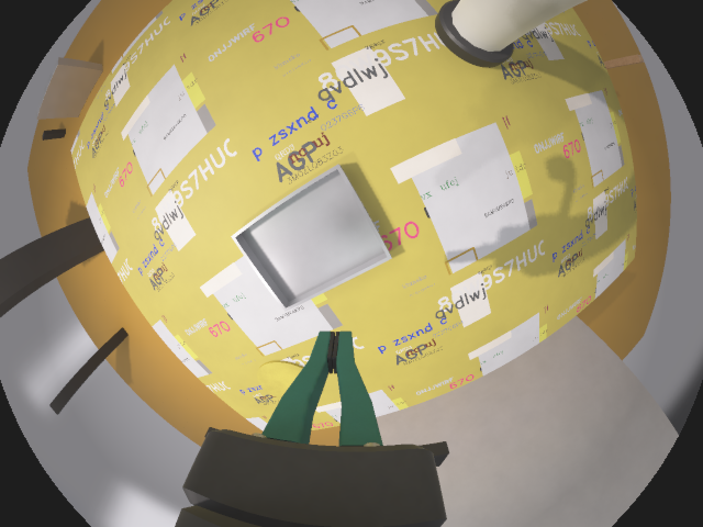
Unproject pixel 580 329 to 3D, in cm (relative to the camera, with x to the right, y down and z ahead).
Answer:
(77.8, 22.6, 48.0)

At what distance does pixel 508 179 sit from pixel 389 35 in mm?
198

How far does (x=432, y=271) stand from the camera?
0.799ft

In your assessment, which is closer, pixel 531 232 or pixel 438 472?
pixel 531 232

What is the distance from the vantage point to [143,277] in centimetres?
26.0

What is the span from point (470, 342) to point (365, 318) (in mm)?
159

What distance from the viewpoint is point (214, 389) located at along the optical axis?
35.1cm

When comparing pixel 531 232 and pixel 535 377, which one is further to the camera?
pixel 535 377

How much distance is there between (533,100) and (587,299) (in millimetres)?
348

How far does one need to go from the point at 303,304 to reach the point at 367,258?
94 millimetres

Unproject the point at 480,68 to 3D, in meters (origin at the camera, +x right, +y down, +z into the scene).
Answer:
(0.137, -0.207, 0.154)

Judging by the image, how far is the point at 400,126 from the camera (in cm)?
18.8

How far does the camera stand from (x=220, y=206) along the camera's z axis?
0.725 ft

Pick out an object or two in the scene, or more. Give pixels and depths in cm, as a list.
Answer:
- coaster [278,376]: 31.1 cm
- tray [312,239]: 23.0 cm

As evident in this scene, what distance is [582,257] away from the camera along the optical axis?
22.8 cm

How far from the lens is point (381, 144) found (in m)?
0.196

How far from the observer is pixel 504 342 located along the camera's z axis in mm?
285

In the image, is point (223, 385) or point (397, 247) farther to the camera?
point (223, 385)
